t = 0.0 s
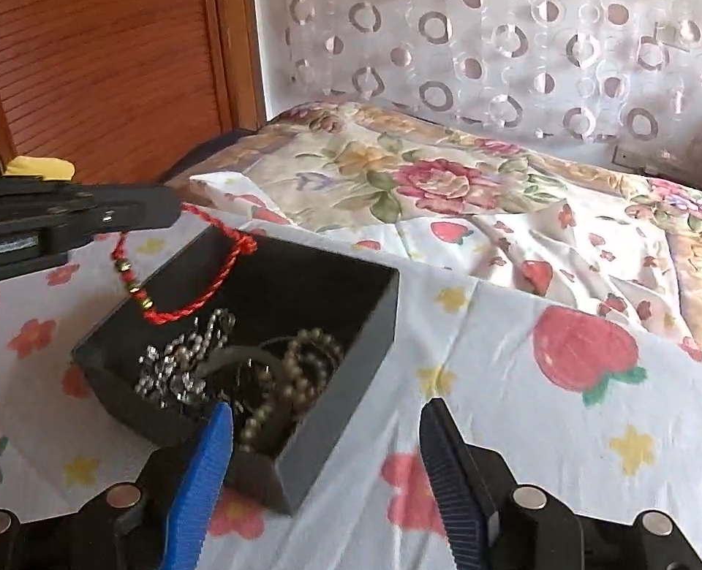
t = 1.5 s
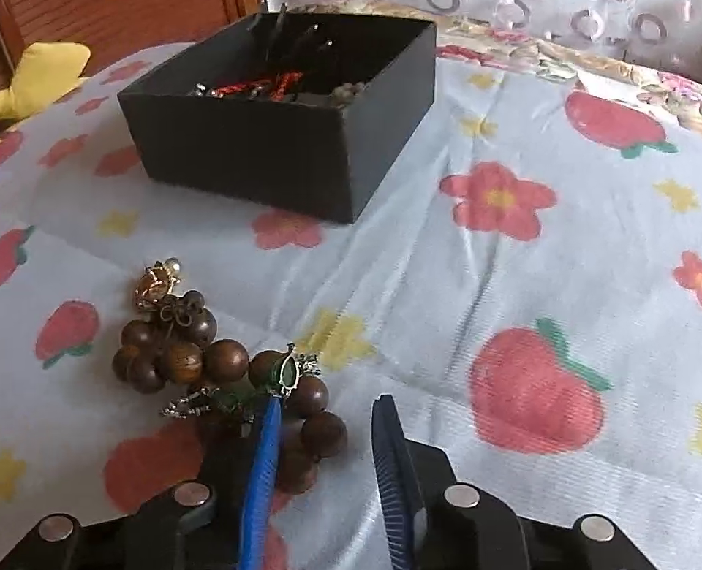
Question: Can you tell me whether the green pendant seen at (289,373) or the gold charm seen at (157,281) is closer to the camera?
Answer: green pendant

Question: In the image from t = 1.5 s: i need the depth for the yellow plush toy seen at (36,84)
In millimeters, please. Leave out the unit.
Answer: 526

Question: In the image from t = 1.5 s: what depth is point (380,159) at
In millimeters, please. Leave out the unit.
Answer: 198

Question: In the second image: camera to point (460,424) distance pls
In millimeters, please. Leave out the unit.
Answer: 131

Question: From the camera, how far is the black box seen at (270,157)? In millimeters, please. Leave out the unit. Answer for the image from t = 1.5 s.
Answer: 182

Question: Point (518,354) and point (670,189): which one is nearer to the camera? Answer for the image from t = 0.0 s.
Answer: point (518,354)

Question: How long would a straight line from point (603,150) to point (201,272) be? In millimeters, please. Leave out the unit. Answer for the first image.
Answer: 1950

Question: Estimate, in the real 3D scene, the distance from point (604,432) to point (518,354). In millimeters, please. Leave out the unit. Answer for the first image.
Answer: 74

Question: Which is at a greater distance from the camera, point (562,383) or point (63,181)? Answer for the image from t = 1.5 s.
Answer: point (63,181)

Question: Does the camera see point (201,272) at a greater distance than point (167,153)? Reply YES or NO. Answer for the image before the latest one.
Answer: NO

